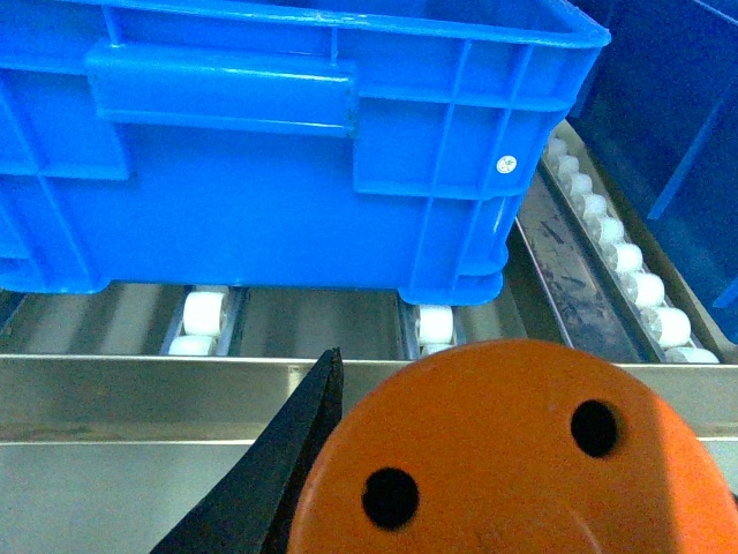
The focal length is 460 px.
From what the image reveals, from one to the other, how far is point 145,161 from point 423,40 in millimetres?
135

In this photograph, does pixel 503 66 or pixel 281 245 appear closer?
pixel 503 66

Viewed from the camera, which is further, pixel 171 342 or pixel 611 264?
pixel 611 264

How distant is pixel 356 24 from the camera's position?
16.9cm

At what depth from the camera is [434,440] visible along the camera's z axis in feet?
0.21

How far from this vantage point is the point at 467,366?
6.8 cm

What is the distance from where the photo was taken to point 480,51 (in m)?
0.18

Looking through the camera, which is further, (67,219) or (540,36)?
(67,219)

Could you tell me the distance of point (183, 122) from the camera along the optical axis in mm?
183

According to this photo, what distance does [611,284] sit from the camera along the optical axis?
0.37 meters

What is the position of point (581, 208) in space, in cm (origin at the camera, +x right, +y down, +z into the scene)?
(19.6, -7.6, 44.0)

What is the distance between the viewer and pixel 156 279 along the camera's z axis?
0.27 meters

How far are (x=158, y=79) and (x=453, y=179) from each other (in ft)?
0.45

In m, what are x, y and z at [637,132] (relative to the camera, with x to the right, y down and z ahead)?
(0.244, -0.146, 0.430)

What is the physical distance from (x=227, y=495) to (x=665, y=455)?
6.2cm

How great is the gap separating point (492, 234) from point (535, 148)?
5.5 centimetres

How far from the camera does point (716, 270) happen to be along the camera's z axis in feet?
1.10

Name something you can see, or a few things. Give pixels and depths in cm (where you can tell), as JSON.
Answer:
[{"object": "blue crate", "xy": [287, 161], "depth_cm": 21.4}, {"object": "orange cap", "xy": [507, 462]}]
